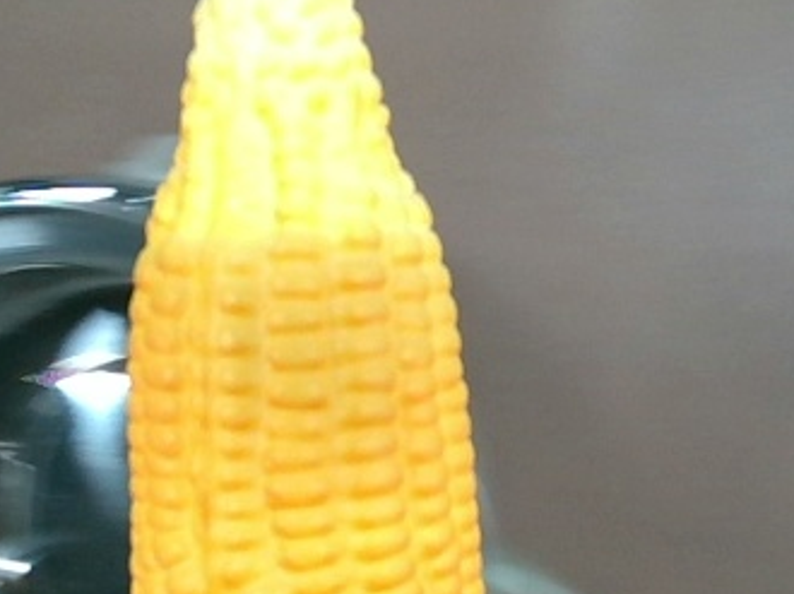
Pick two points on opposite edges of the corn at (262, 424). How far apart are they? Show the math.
True size ≈ 4.1 cm
Endpoints: (130, 427), (466, 421)
Apparent size = √((466 − 130)² + (427 − 421)²) = 336 px
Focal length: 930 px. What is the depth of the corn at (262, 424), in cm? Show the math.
Depth = focal length × true size ÷ apparent size = 930 × 4.1 ÷ 336 = 11.3 cm
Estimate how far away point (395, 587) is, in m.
0.112
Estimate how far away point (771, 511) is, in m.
0.372
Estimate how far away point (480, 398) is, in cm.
37.0
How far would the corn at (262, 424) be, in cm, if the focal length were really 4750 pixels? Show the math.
Depth = focal length × true size ÷ apparent size = 4750 × 4.1 ÷ 336 = 58.0 cm
